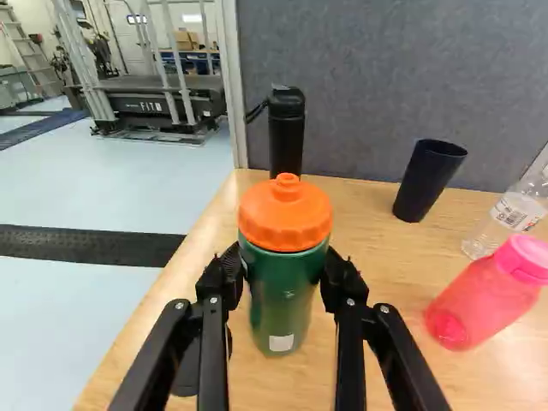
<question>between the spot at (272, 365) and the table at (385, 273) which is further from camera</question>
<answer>the table at (385, 273)</answer>
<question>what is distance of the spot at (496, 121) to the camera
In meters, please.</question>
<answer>0.500 meters</answer>
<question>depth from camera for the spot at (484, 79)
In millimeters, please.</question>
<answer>452 millimeters</answer>
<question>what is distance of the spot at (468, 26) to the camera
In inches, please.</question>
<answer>15.8 inches</answer>
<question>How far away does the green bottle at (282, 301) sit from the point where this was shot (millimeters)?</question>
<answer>156 millimeters</answer>
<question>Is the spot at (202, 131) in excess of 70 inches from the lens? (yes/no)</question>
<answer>yes</answer>
